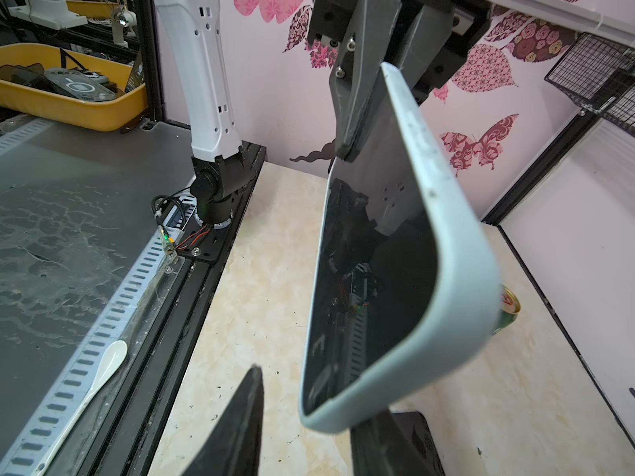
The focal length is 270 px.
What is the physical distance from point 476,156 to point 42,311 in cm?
95.6

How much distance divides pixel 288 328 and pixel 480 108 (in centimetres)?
67.6

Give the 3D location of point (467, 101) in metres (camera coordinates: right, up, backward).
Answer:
(0.368, 0.315, -0.666)

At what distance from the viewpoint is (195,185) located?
43.2 cm

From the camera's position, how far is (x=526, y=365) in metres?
0.512

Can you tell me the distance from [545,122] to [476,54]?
0.259 metres

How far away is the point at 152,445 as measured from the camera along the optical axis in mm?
289

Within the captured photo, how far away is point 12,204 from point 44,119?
0.282 meters

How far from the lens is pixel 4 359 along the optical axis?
0.292 meters

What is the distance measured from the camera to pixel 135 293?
1.255 ft

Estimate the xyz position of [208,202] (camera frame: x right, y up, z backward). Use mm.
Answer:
(-187, 58, -443)

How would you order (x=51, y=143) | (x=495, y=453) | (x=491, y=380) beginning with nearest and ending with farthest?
1. (x=495, y=453)
2. (x=491, y=380)
3. (x=51, y=143)

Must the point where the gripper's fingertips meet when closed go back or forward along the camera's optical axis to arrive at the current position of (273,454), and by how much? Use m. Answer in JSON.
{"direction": "forward", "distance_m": 0.220}

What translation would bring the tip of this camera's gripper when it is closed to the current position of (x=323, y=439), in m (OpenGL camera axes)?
(0.010, -0.187, -0.244)

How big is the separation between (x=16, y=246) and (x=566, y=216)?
110.3cm

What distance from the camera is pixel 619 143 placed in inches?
24.04

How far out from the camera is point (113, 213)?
461 mm

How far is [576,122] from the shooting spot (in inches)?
26.35

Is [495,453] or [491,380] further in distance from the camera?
[491,380]

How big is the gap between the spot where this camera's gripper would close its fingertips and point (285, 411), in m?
0.300

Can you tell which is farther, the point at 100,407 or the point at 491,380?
the point at 491,380

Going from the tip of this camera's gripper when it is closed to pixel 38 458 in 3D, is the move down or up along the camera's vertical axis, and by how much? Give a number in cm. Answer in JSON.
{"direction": "down", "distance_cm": 15.3}

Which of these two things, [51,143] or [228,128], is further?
[51,143]

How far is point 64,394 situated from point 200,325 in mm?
156

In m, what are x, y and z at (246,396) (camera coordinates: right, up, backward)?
(-0.021, -0.043, -0.078)

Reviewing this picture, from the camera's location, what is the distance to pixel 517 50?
59.4 cm

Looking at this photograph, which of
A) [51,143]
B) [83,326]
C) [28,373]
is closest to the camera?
[28,373]
